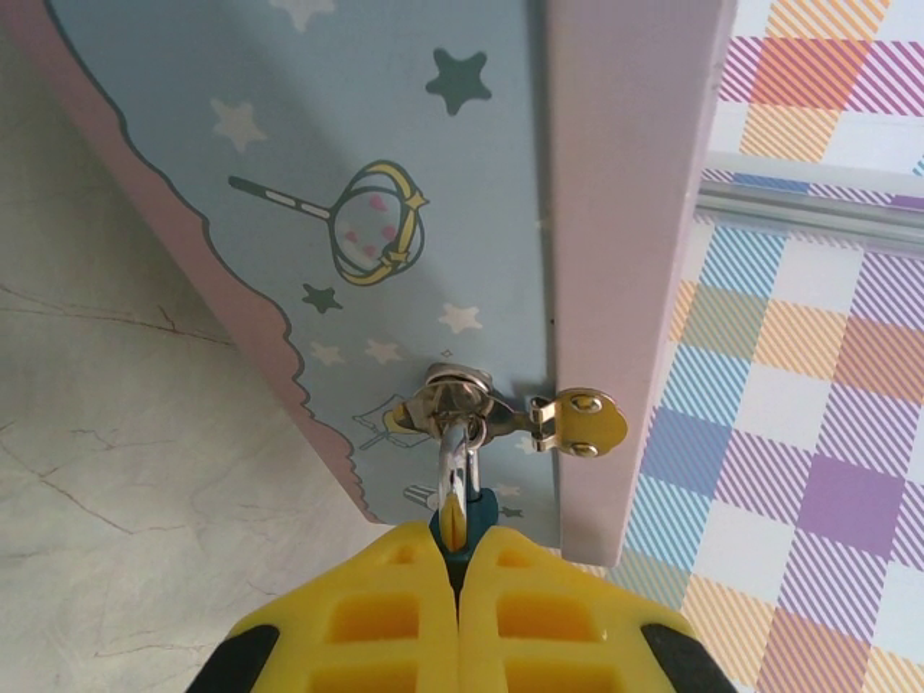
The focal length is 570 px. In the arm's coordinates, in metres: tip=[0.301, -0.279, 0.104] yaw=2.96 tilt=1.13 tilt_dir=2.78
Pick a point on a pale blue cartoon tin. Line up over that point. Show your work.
Pale blue cartoon tin: pixel (419, 173)
Spot straight below the gripper: (107, 416)
Gap right in the image ≈ 0.015 m
Gap up in the image ≈ 0.058 m
Image right, in the arm's axes = (cos(yaw), sin(yaw)) = (cos(2.96), sin(2.96)) = (-0.984, 0.181)
Image up, in the arm's axes = (-sin(yaw), cos(yaw)) = (-0.181, -0.984)
Move = gap right * image right + gap up * image up = 0.015 * (-0.984, 0.181) + 0.058 * (-0.181, -0.984) = (-0.025, -0.054) m
New position = tip + move = (0.301, -0.279) + (-0.025, -0.054) = (0.276, -0.333) m
Distance to move = sqrt((-0.025)^2 + (-0.054)^2) = 0.060 m
Lined up before the move (within 0.02 m)? 0.060 >= 0.02, so no
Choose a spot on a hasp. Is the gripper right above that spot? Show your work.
Hasp: pixel (465, 397)
Spot straight below the gripper: (107, 416)
Gap right in the image ≈ 0.022 m
Gap up in the image ≈ 0.015 m
Image right, in the arm's axes = (cos(yaw), sin(yaw)) = (cos(2.96), sin(2.96)) = (-0.984, 0.181)
Image up, in the arm's axes = (-sin(yaw), cos(yaw)) = (-0.181, -0.984)
Move = gap right * image right + gap up * image up = 0.022 * (-0.984, 0.181) + 0.015 * (-0.181, -0.984) = (-0.024, -0.011) m
New position = tip + move = (0.301, -0.279) + (-0.024, -0.011) = (0.277, -0.290) m
Distance to move = sqrt((-0.024)^2 + (-0.011)^2) = 0.026 m
Lined up (within 0.02 m)? 0.026 >= 0.02, so no
